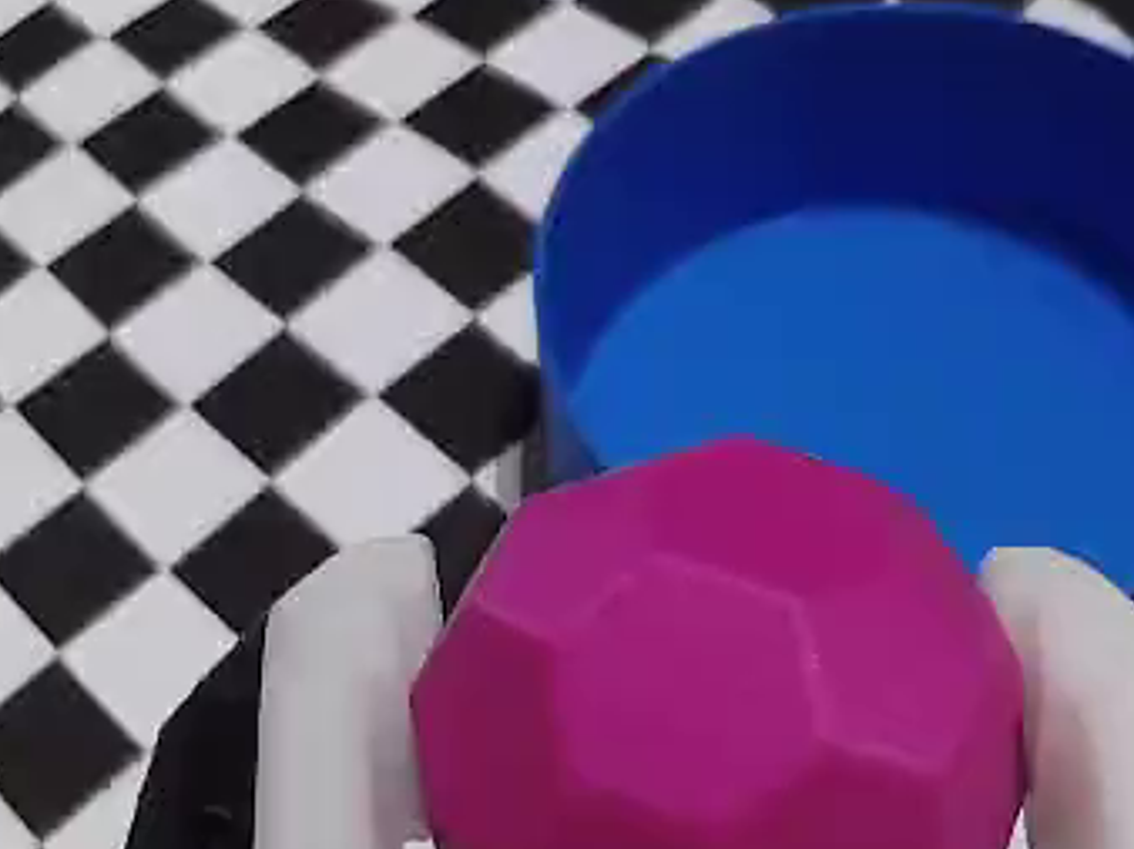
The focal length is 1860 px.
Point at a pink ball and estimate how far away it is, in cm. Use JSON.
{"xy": [723, 692], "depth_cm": 9.8}
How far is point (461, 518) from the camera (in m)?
0.243
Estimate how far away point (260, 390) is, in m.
0.256
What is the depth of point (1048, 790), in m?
0.103
